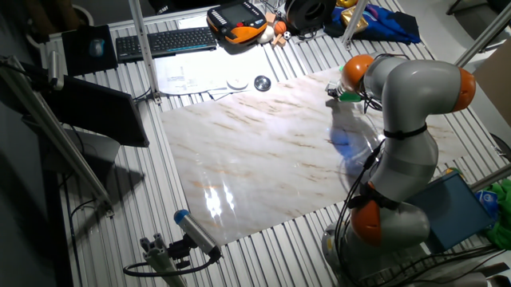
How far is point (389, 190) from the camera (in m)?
0.940
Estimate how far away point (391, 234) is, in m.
0.958
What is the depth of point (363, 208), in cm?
97.5
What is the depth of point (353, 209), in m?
1.004
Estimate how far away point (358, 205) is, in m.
0.992
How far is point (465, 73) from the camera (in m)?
0.856
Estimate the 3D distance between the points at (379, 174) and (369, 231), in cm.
15.6
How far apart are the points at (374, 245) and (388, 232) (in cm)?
5.5
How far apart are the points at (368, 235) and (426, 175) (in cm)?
21.8
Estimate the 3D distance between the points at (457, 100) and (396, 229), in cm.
36.0
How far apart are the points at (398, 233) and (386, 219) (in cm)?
5.1
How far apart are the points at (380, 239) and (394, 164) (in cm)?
20.7
